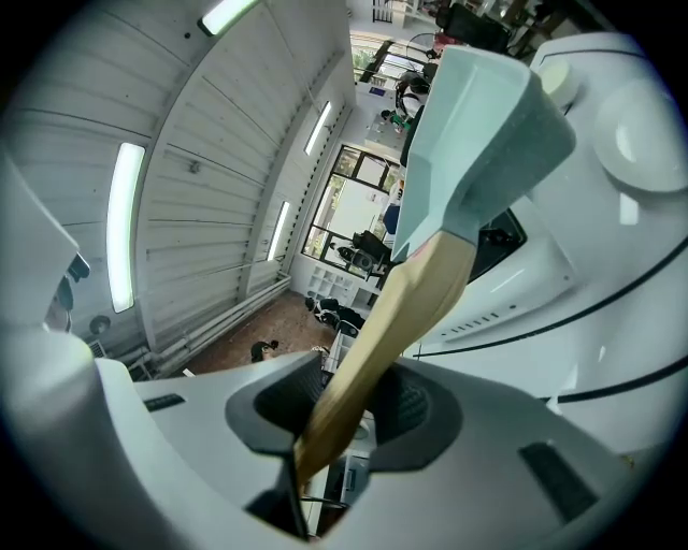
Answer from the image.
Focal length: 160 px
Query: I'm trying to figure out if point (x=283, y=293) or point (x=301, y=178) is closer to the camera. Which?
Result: point (x=301, y=178)
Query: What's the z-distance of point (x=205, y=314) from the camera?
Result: roughly 2.20m
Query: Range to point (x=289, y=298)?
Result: roughly 4.27m
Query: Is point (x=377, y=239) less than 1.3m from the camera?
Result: no
